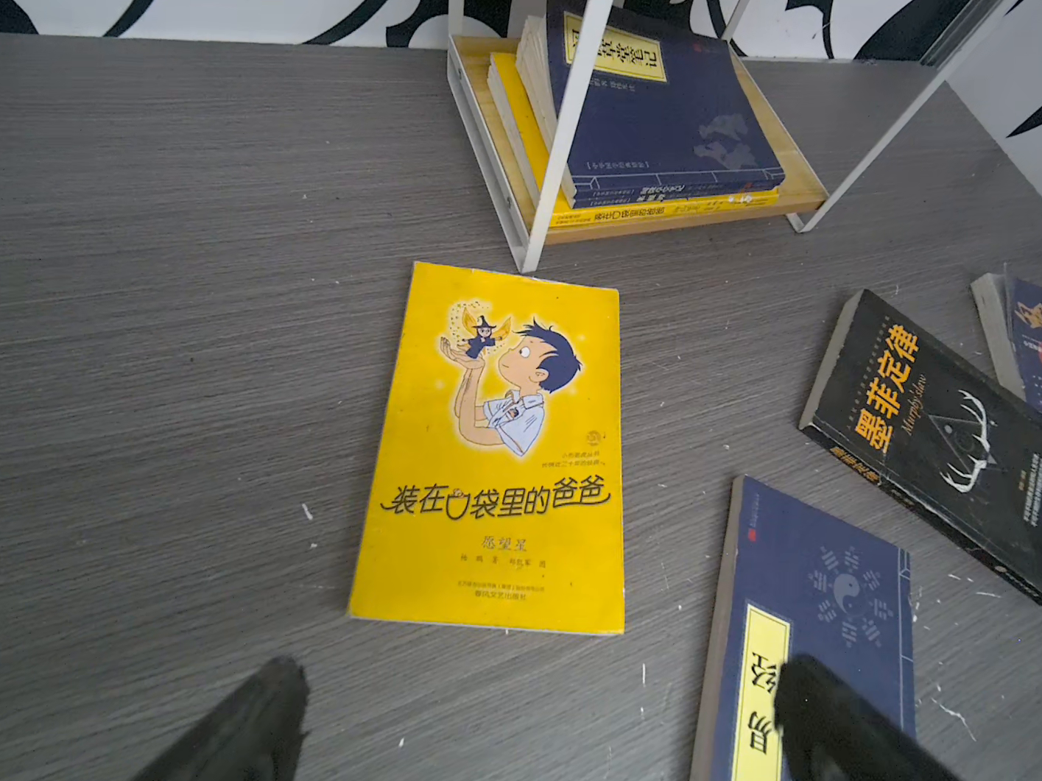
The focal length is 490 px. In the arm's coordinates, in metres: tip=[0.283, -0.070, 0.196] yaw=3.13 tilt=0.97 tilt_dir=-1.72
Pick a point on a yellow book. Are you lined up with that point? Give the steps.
Yellow book: at (495, 456)
Spot straight below the gripper: (462, 689)
Gap right in the image ≈ 0.011 m
Gap up in the image ≈ 0.115 m
Image right, in the arm's axes = (cos(yaw), sin(yaw)) = (cos(3.13), sin(3.13)) = (-1.000, 0.012)
Image up, in the arm's axes = (-sin(yaw), cos(yaw)) = (-0.012, -1.000)
Move = gap right × image right + gap up × image up = 0.011 × (-1.000, 0.012) + 0.115 × (-0.012, -1.000) = (-0.012, -0.115) m
New position = tip + move = (0.283, -0.070) + (-0.012, -0.115) = (0.271, -0.185) m
Distance to move = √((-0.012)² + (-0.115)²) = 0.116 m
Lined up (within 0.02 m)? 0.116 ≥ 0.02, so no
